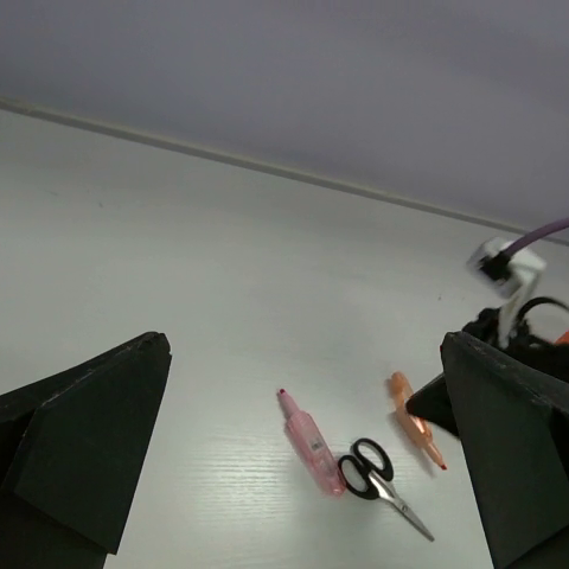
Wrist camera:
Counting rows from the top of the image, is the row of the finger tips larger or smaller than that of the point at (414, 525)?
smaller

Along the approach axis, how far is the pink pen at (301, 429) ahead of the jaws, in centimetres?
10.0 centimetres

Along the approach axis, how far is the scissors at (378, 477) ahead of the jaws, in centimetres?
6.5 centimetres

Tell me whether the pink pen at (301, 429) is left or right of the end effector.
left

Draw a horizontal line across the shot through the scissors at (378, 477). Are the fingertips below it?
no

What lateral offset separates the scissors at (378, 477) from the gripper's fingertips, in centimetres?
6.3 centimetres to the right

